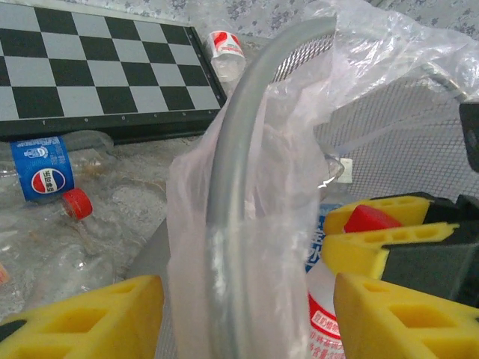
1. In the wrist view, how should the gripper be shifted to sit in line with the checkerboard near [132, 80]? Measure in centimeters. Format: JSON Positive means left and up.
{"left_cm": 14.7, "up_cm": 2.6}
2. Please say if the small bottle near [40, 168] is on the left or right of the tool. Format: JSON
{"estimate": "left"}
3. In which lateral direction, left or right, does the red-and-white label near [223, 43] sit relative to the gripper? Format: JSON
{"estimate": "left"}
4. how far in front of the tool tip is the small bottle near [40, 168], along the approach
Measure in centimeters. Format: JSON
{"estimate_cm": 16.9}
